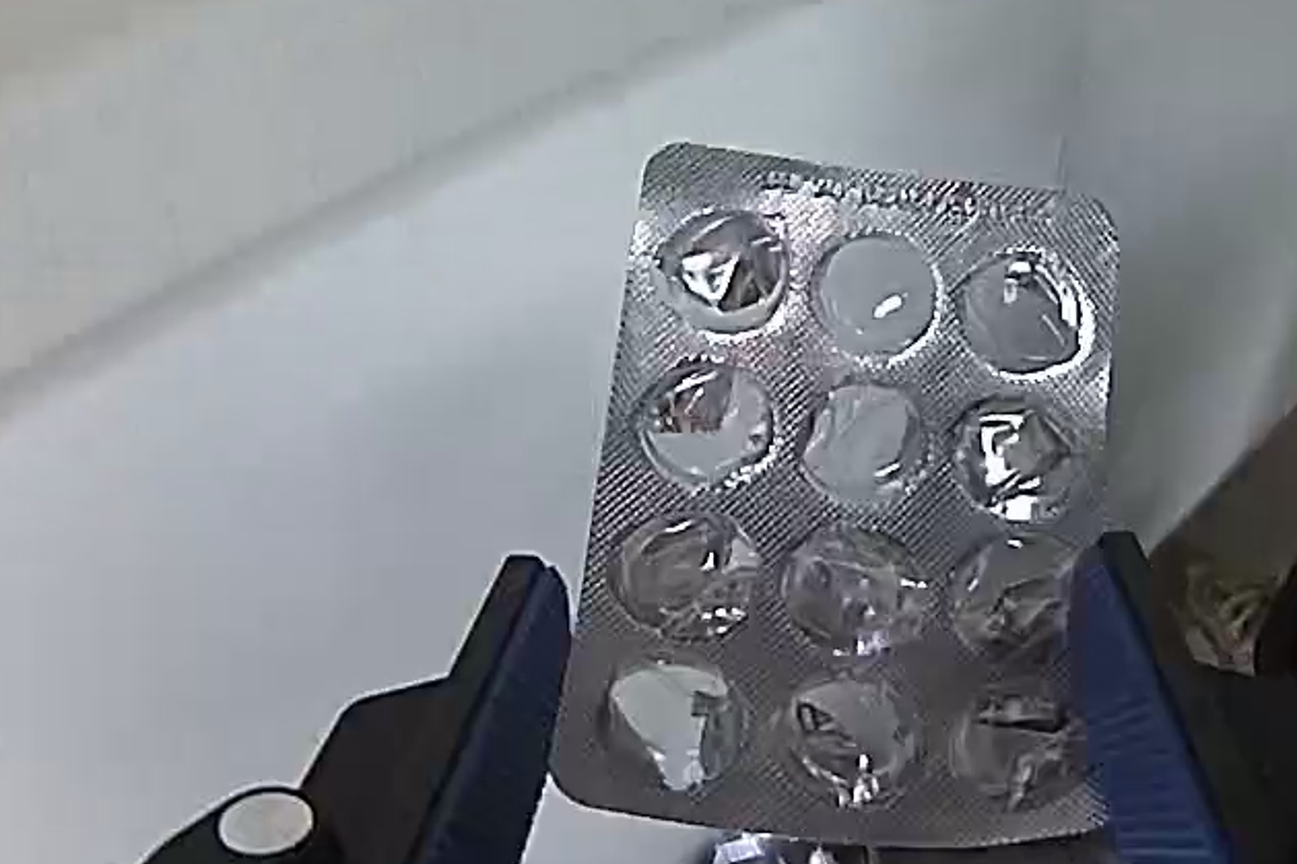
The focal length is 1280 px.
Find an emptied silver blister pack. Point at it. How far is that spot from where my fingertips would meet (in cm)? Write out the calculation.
Where the fingertips would meet: pixel (812, 585), depth ≈ 13.1 cm
Emptied silver blister pack: pixel (862, 376), depth ≈ 13.2 cm
Forward = object depth - fingertip depth = 13.2 - 13.1 = 0.1 cm
Right of the fingertips ≈ 0.5 cm
Down from the fingertips ≈ -2.2 cm
Straight-line distance = sqrt(forward^2 + right^2 + down^2) = sqrt(0.1^2 + 0.5^2 + (-2.2)^2) = 2.3 cm
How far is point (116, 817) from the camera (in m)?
0.192
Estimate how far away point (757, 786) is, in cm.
12.3
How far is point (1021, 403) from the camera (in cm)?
13.4
